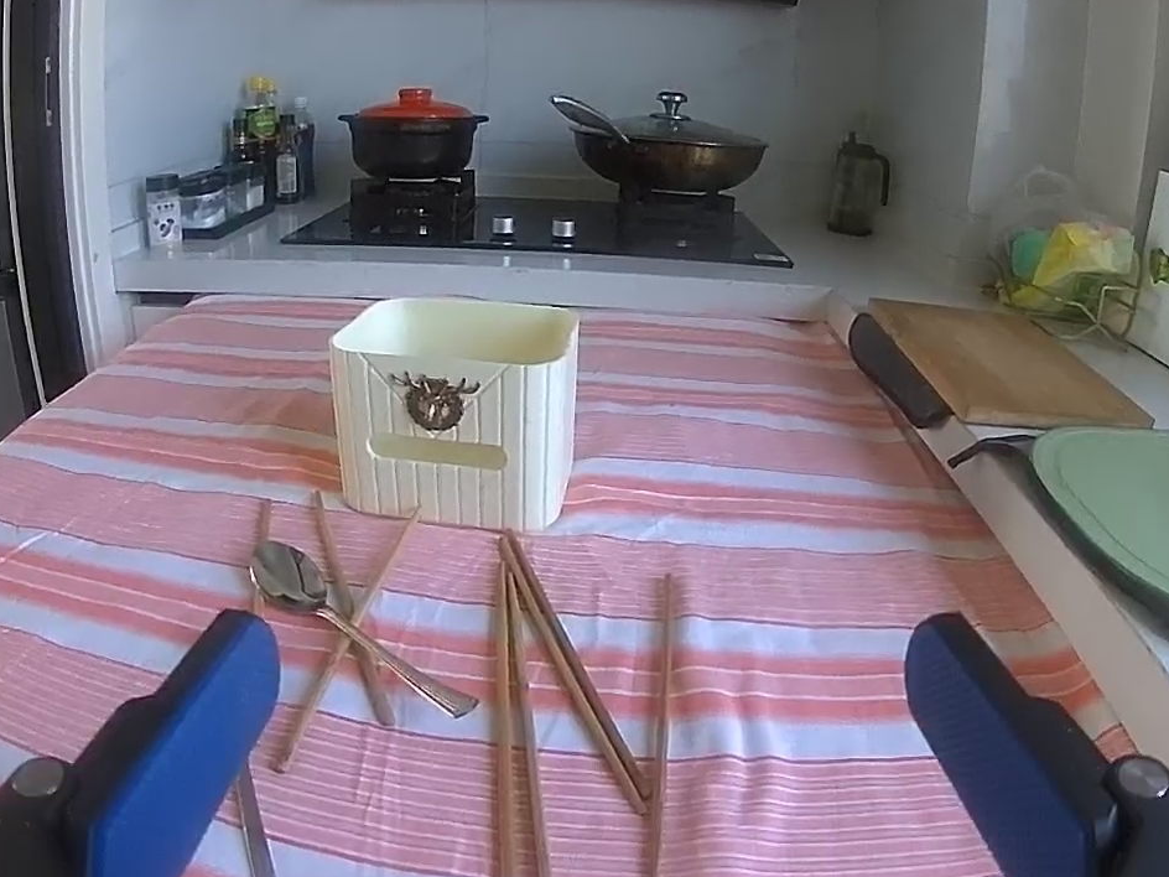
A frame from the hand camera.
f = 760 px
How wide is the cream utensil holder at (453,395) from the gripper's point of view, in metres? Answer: 0.161 m.
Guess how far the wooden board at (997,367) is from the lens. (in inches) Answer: 26.0 in.
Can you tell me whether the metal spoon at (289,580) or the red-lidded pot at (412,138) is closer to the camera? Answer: The metal spoon.
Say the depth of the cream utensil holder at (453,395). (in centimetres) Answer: 47.7 cm.
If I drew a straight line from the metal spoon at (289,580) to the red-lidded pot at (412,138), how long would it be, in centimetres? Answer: 87.3 cm.
